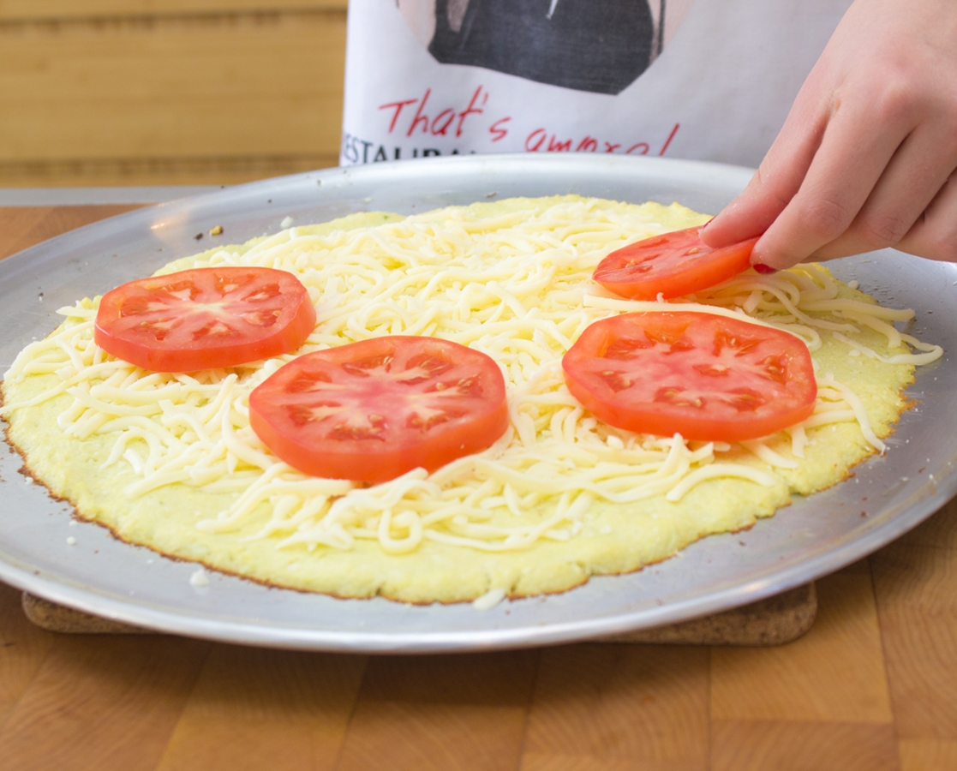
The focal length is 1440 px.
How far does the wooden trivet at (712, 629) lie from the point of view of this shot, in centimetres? Approximately 42.0 cm
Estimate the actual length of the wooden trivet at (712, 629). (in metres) Approximately 0.229 m
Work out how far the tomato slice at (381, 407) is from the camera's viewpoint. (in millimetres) Approximately 475 mm
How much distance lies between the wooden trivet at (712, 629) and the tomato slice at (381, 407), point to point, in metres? Approximately 0.131 m
